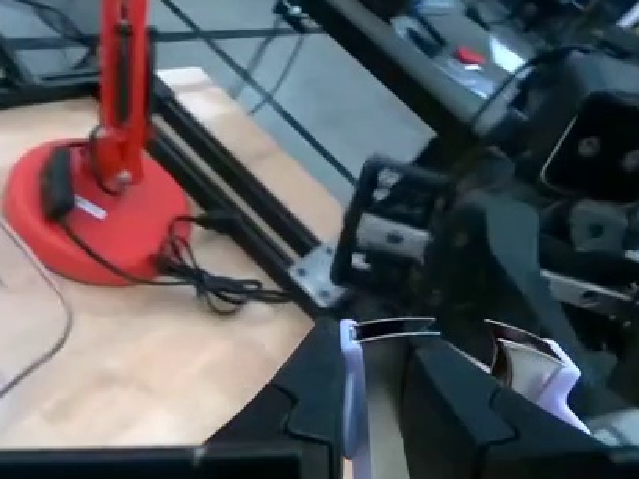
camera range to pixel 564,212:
208 mm
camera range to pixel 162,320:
394 mm
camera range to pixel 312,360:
83 mm
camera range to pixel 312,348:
90 mm
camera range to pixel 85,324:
361 mm
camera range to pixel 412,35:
736 mm
